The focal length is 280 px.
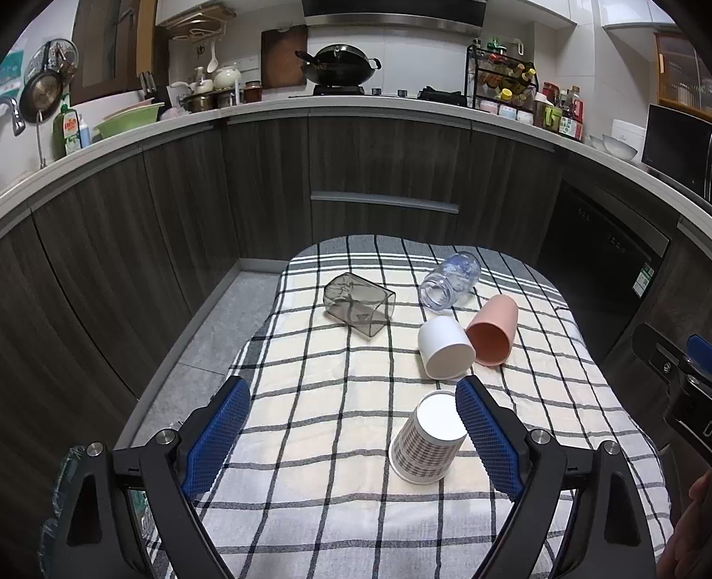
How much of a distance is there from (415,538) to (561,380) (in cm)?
32.4

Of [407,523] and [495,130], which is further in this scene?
[495,130]

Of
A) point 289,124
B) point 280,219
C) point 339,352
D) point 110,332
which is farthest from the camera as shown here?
point 280,219

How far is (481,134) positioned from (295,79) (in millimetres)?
1076

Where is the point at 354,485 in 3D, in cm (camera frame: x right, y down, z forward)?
(-0.1, 20.1, 24.2)

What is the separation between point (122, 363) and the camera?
601 millimetres

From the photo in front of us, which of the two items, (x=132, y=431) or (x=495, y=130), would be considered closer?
(x=132, y=431)

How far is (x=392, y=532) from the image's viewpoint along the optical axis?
19.8 cm

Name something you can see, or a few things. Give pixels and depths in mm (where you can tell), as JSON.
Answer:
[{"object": "smoky square cup", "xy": [359, 304], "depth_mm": 404}, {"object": "clear glass jar", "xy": [450, 280]}, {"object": "patterned paper cup", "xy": [425, 443], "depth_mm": 211}, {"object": "checked cloth", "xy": [337, 505], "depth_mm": 223}, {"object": "grey tiled floor strip", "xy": [213, 339], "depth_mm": 1036}, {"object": "white cup", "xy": [444, 349], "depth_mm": 325}]

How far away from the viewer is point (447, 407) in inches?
8.82

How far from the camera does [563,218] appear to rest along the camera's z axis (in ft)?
2.83

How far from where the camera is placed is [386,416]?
31.3 cm

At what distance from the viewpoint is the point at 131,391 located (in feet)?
2.09

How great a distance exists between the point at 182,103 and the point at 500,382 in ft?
6.22

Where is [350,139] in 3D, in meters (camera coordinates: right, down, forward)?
(-0.020, -0.561, 0.956)

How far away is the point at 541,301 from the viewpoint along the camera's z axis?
1.661 ft

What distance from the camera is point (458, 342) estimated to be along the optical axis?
1.065 feet

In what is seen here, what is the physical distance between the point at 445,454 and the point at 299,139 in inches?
42.96
